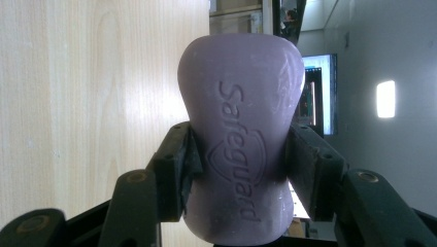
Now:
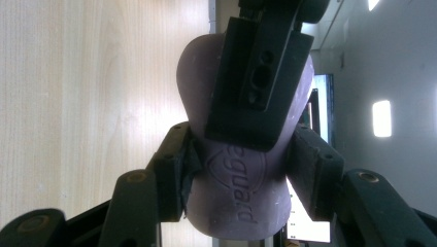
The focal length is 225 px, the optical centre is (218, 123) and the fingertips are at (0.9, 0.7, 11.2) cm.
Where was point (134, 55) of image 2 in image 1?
[127, 15]
